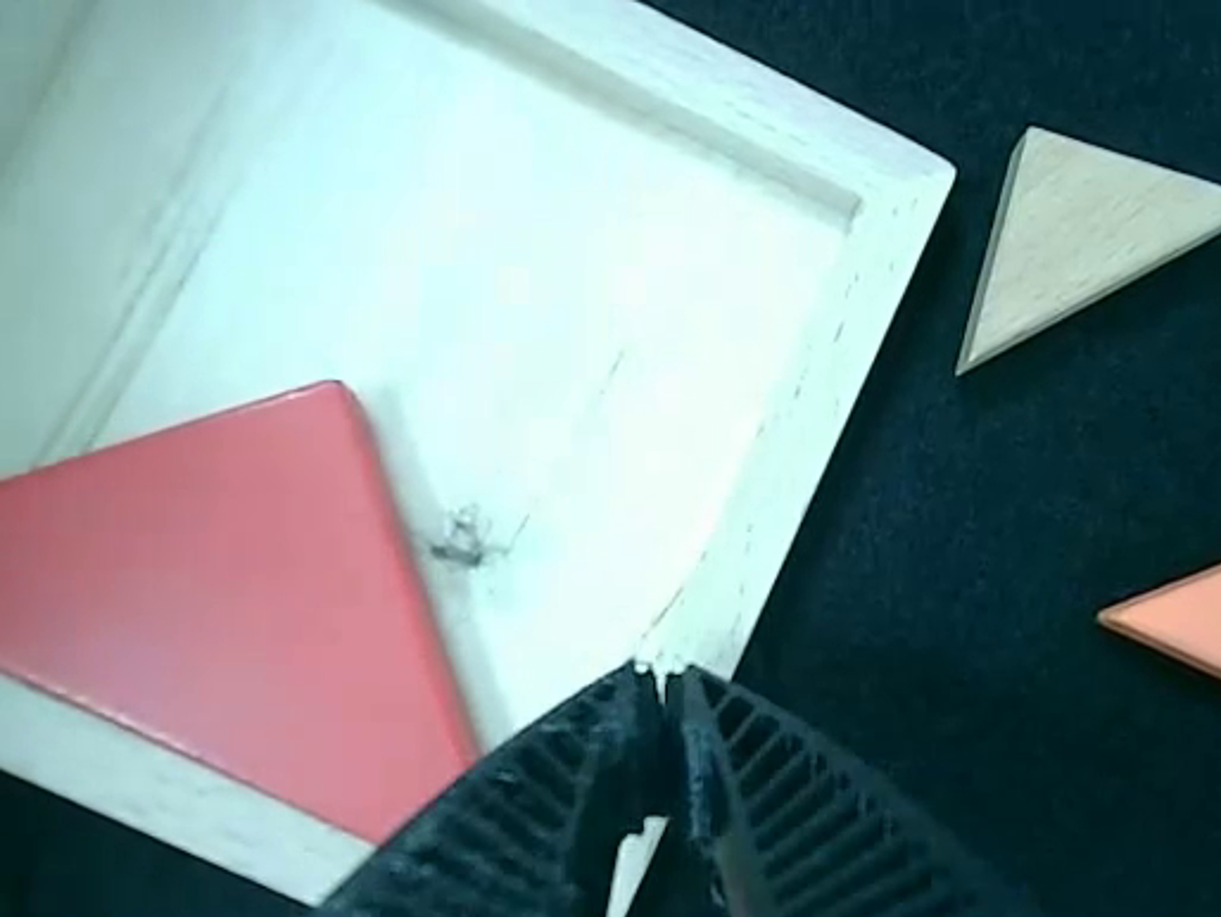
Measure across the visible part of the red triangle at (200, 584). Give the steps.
Actual size ≈ 5.0 cm
Opposite edges: (153, 435), (266, 792)
Apparent size = √((266 − 153)² + (792 − 435)²) = 374 px
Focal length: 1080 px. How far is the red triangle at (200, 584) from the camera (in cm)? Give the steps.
Depth = focal length × actual size / apparent size = 1080 × 5.0 / 374 = 14.4 cm
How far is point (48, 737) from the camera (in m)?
0.14
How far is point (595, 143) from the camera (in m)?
0.15
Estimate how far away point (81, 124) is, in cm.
14.9
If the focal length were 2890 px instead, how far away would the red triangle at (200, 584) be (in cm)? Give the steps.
Depth = focal length × actual size / apparent size = 2890 × 5.0 / 374 = 38.6 cm
